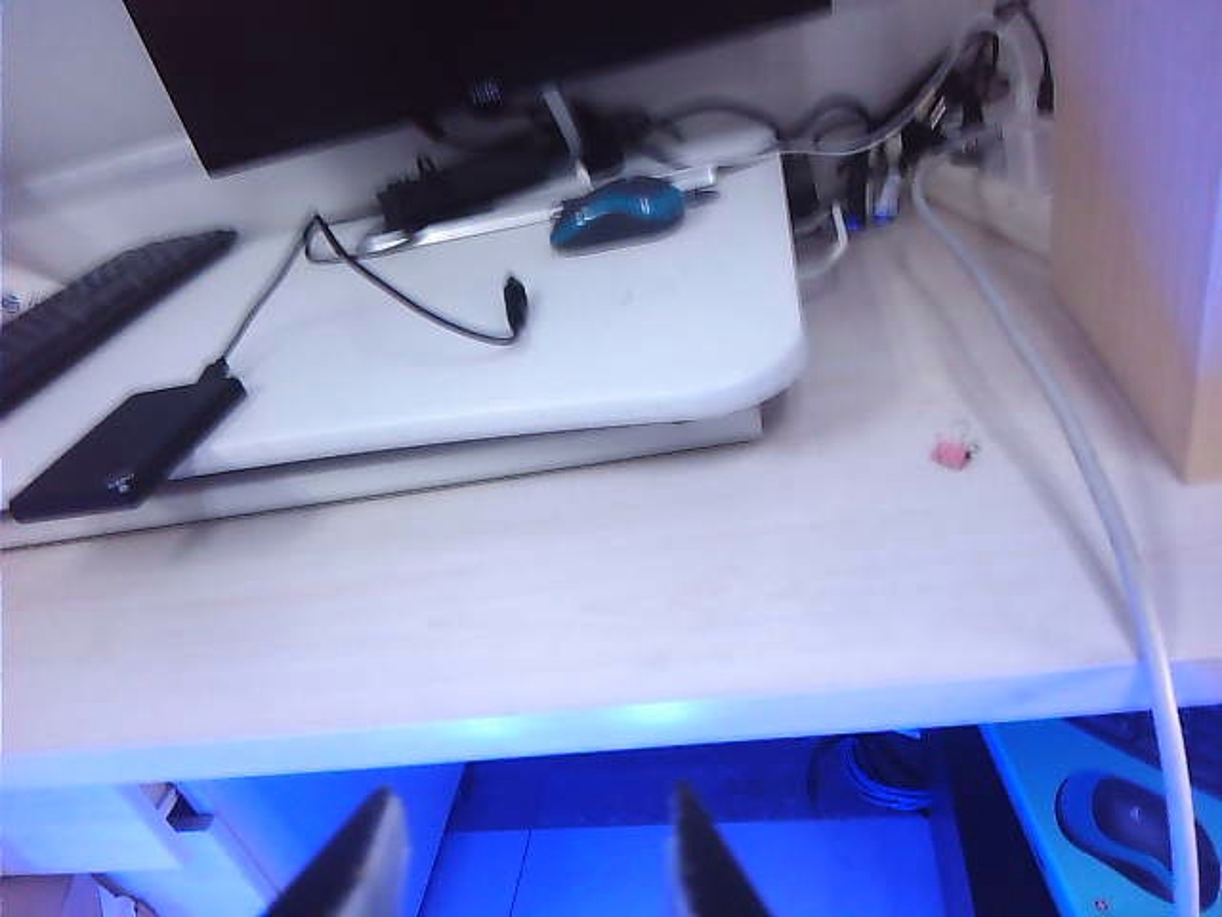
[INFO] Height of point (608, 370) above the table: 0.059 metres.
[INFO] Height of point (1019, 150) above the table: 0.057 metres.
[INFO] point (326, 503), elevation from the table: 0.000 metres.
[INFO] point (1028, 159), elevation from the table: 0.055 metres.
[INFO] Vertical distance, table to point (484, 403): 0.059 metres.
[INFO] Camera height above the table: 0.256 metres.
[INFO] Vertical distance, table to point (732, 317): 0.059 metres.
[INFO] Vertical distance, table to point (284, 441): 0.054 metres.
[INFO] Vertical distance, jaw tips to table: 0.177 metres.
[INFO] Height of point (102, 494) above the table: 0.067 metres.
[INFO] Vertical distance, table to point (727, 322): 0.059 metres.
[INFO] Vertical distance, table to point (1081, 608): 0.000 metres.
